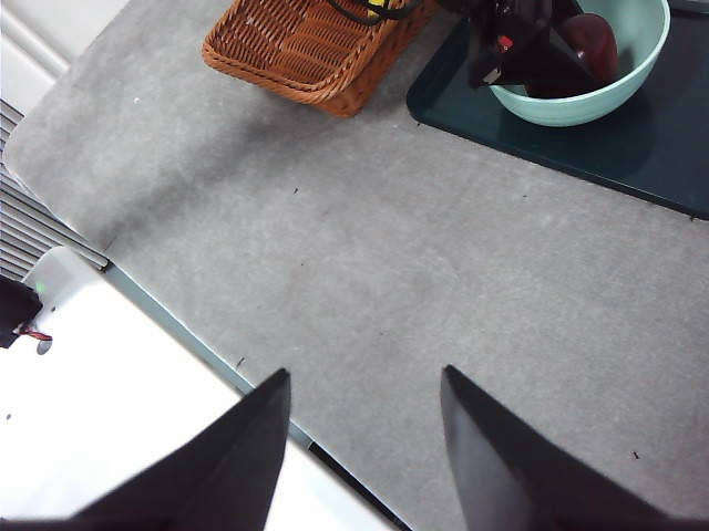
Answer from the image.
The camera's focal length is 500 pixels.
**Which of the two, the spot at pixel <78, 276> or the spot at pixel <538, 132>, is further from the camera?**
the spot at pixel <78, 276>

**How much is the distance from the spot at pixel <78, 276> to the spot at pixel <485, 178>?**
Straight line: 40.7 cm.

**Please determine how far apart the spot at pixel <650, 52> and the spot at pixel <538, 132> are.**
That's roughly 8.4 cm.

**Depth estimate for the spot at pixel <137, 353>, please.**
It's 43.2 cm away.

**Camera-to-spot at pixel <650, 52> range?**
The spot at pixel <650, 52> sits about 32.6 cm away.

